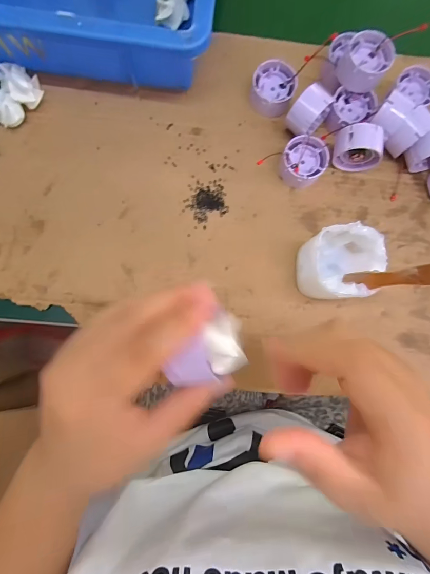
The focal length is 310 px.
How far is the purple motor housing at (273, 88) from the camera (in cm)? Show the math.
Opposite edges: (273, 59), (273, 117)
Actual size ≈ 6.3 cm
Apparent size = 117 − 59 = 58 px
Distance = focal length × actual size / apparent size = 310 × 6.3 / 58 = 33.7 cm
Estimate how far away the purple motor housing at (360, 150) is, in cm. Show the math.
Opposite edges: (333, 147), (384, 147)
Actual size ≈ 5.3 cm
Apparent size = 384 − 333 = 51 px
Distance = focal length × actual size / apparent size = 310 × 5.3 / 51 = 32.2 cm
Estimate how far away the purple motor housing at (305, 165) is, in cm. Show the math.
Opposite edges: (304, 134), (304, 187)
Actual size ≈ 5.6 cm
Apparent size = 187 − 134 = 53 px
Distance = focal length × actual size / apparent size = 310 × 5.6 / 53 = 32.8 cm
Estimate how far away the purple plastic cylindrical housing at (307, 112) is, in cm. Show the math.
Opposite edges: (325, 90), (291, 133)
Actual size ≈ 5.7 cm
Apparent size = √((325 − 291)² + (133 − 90)²) = 55 px
Distance = focal length × actual size / apparent size = 310 × 5.7 / 55 = 32.1 cm
